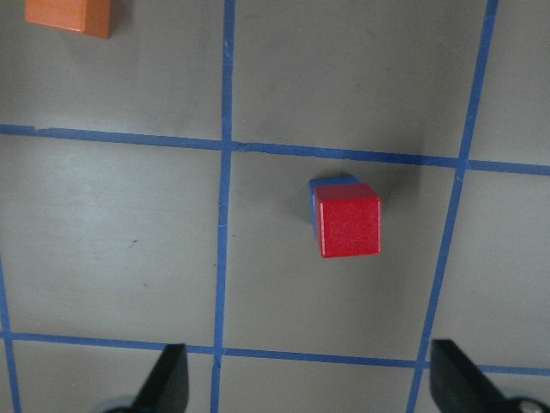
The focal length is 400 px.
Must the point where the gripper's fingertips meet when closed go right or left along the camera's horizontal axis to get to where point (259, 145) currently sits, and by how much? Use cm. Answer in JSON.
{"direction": "left", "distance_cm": 2.9}

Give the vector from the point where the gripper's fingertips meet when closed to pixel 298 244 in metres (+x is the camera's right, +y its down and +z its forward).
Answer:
(0.012, -0.017, 0.268)

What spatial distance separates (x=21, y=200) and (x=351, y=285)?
0.36m

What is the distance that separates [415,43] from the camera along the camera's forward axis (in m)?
0.37

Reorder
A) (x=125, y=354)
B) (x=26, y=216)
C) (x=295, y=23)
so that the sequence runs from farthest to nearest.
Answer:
(x=125, y=354) → (x=26, y=216) → (x=295, y=23)

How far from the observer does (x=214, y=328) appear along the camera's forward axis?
45.7 centimetres

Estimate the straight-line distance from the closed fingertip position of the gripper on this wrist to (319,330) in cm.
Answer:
31.1

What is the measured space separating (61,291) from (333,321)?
1.008ft

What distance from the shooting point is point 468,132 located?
1.290 ft

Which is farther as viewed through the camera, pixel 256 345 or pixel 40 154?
pixel 256 345

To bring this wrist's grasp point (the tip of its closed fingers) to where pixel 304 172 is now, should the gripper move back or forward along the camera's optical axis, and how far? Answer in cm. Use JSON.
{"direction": "forward", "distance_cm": 24.6}

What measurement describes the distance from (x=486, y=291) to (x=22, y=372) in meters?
0.55

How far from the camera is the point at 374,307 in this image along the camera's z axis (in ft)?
1.47

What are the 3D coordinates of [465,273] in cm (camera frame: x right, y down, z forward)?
(20.6, 7.3, 43.6)

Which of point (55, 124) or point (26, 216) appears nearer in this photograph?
point (55, 124)

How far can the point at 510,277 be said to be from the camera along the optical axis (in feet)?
1.43

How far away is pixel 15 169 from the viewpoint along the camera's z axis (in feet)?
1.34

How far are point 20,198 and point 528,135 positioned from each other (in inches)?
20.49

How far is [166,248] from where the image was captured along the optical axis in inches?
16.92

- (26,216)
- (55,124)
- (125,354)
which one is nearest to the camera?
(55,124)

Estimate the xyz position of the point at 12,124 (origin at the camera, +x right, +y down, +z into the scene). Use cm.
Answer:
(-26.2, -8.2, 39.5)

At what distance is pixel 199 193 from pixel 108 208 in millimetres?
98

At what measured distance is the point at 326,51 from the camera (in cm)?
37.4

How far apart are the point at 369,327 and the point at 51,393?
1.288 ft

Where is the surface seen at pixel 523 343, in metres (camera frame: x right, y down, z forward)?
(0.286, 0.159, 0.460)

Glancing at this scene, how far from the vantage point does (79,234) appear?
16.79 inches

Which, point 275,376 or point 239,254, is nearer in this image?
point 239,254
